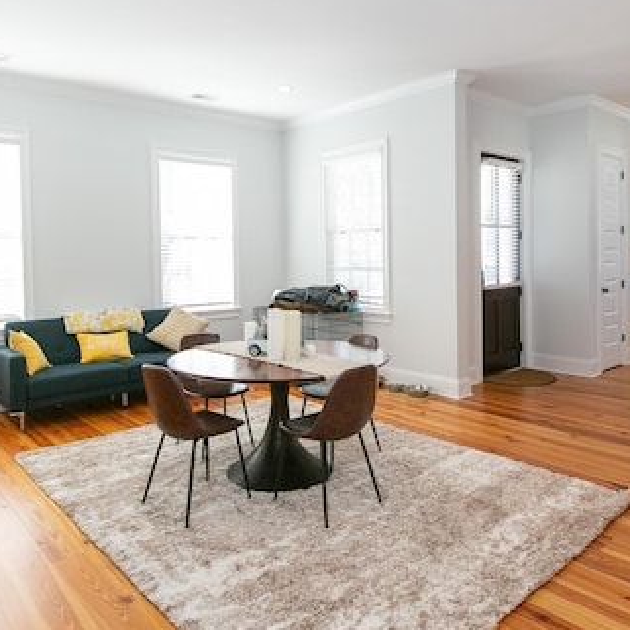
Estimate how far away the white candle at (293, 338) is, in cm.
348.8
